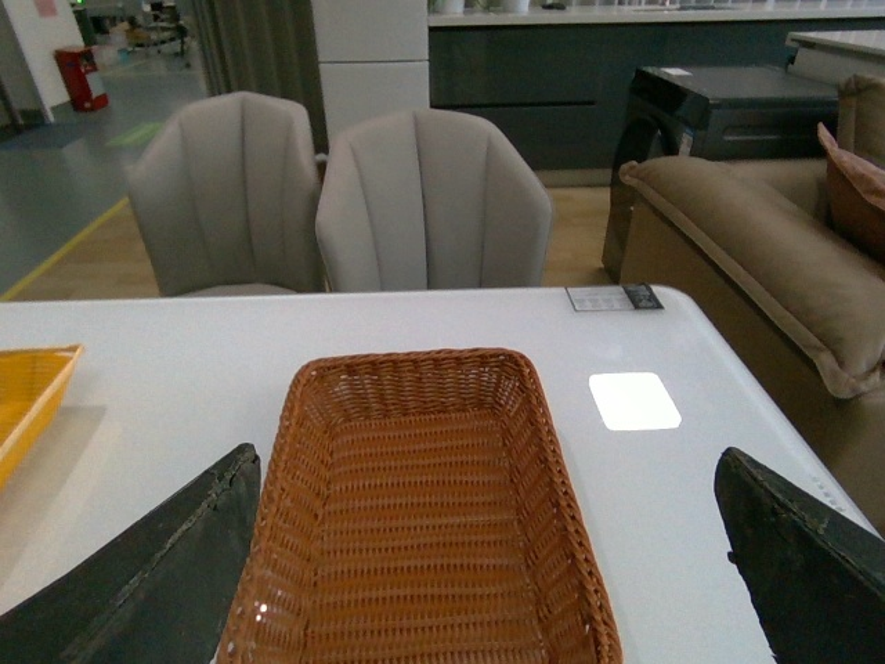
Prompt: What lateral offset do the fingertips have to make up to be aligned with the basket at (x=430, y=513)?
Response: 1.9 cm left

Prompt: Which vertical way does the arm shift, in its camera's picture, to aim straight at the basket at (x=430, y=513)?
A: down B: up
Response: A: down

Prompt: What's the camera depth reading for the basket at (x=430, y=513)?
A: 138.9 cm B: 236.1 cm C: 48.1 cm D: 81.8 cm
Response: C: 48.1 cm

